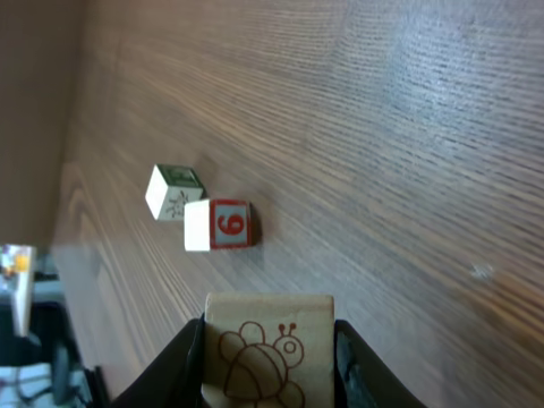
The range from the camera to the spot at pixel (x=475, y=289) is 12.6cm.
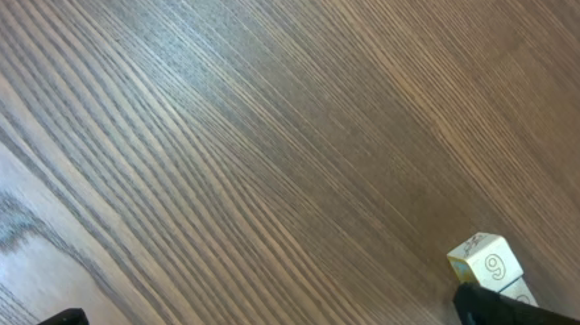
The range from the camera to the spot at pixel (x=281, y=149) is 28.5cm.
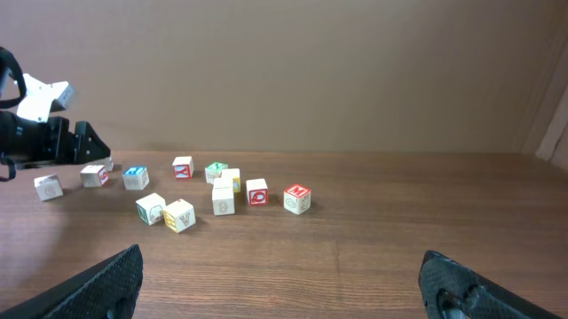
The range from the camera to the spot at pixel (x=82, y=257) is 34.6cm.
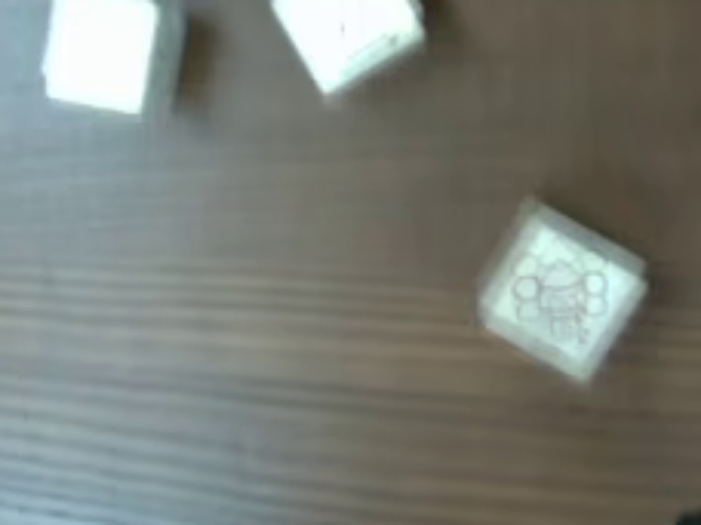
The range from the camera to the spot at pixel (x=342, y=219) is 29.2cm.
